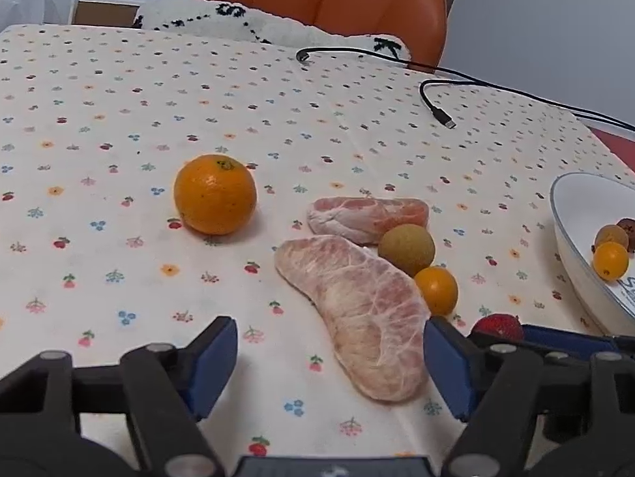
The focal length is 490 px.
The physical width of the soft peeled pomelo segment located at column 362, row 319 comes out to 4.2 centimeters.
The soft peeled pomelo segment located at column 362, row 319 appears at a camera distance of 19.0 centimeters.
